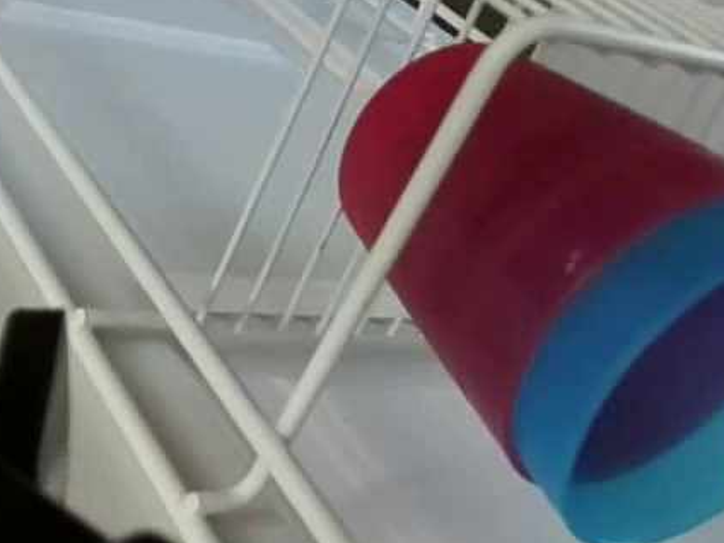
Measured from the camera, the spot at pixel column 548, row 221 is twenty-three centimetres away.
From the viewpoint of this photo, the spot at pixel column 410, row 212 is twenty-three centimetres away.
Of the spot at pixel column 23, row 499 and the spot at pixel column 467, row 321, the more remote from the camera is the spot at pixel column 467, row 321.
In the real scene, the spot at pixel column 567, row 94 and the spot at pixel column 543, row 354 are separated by five centimetres, point to point.
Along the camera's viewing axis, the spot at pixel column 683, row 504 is twenty-six centimetres out.
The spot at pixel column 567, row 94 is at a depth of twenty-five centimetres.
